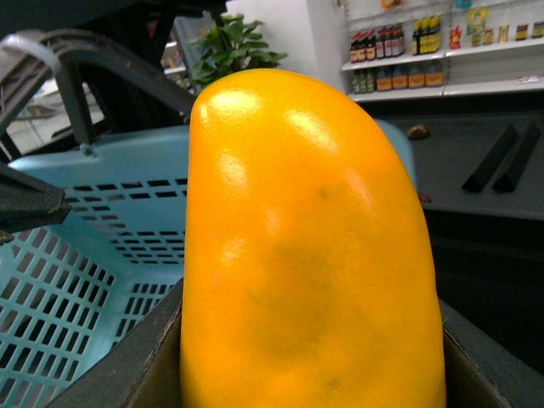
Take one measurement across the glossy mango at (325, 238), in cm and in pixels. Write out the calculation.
Physical size ≈ 5.3 cm
Endpoints: (186, 238), (427, 238)
Size in the image = 427 − 186 = 241 px
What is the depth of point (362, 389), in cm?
6.3
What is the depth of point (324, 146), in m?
0.07
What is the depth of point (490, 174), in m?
0.88
